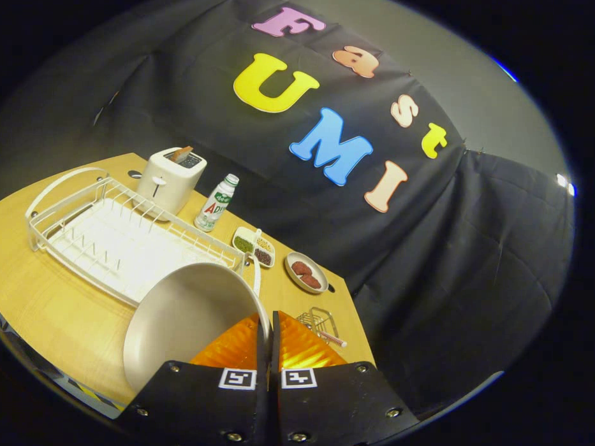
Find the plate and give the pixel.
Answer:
(181,316)

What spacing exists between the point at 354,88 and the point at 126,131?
1.101 meters

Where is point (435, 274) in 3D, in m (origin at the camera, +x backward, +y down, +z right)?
(-0.907, 0.296, 0.746)

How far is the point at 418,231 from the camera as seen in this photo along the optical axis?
109.7 centimetres

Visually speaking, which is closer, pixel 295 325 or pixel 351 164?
pixel 295 325

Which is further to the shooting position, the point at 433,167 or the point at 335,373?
the point at 433,167

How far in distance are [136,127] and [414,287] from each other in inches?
64.82

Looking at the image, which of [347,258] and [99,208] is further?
[347,258]

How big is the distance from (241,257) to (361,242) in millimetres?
817

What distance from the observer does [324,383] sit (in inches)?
2.18

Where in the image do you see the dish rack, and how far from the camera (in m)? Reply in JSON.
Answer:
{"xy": [114, 239], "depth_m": 0.305}

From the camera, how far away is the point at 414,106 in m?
0.879

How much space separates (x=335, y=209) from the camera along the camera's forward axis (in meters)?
1.042

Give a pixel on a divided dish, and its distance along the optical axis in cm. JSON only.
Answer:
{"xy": [254, 246], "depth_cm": 66.0}

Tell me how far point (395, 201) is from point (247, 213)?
0.798 metres

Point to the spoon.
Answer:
(332,339)

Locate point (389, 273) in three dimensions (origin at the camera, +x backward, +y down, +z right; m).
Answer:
(-1.090, 0.323, 0.536)

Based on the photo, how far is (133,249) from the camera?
327 millimetres

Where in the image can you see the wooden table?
[44,313]

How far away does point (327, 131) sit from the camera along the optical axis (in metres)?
0.871

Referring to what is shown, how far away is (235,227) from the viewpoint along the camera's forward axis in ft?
2.337

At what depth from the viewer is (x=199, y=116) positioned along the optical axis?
0.714 m

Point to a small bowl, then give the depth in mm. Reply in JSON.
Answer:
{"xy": [306, 273], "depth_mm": 732}
